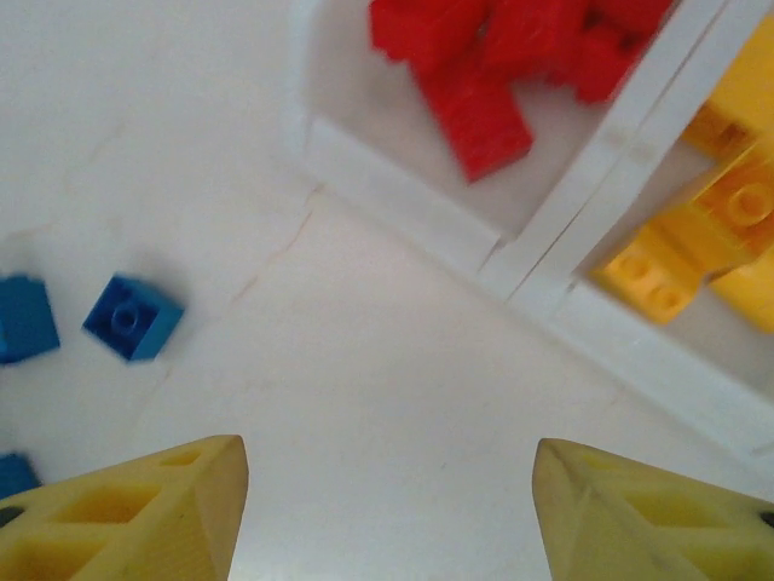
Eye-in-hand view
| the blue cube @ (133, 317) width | 3.7 centimeters. |
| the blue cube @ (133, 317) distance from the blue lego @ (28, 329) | 5.8 centimeters. |
